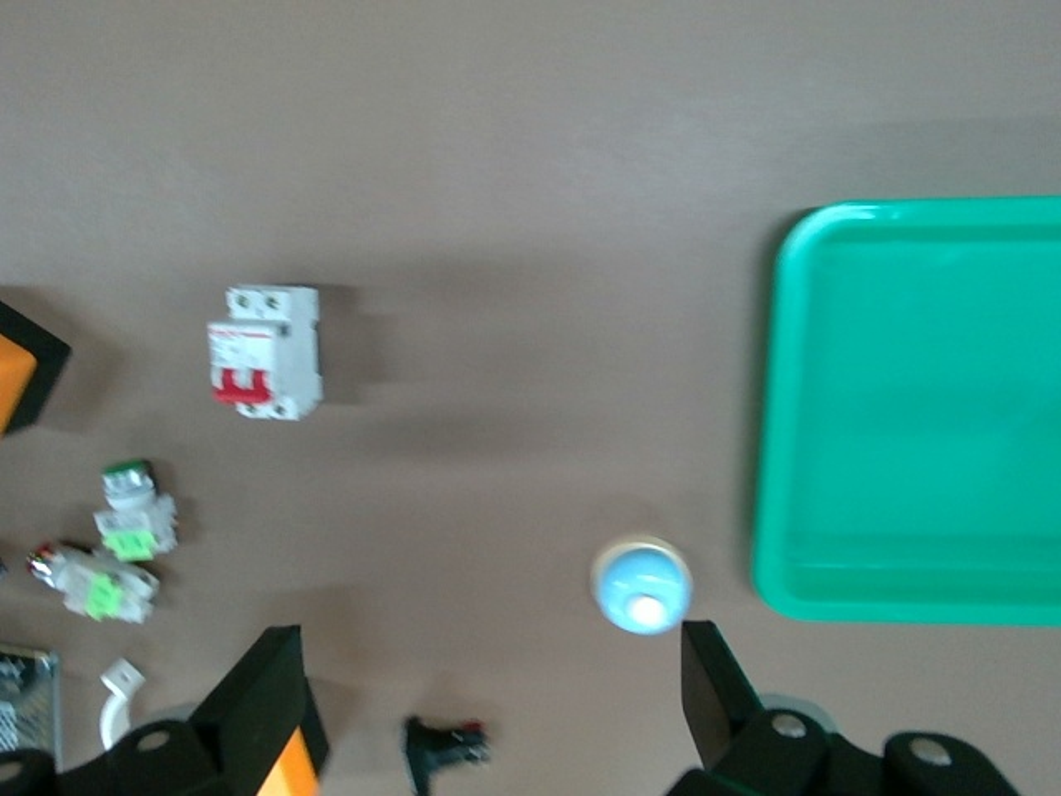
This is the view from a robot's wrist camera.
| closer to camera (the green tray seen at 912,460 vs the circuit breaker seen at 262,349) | circuit breaker |
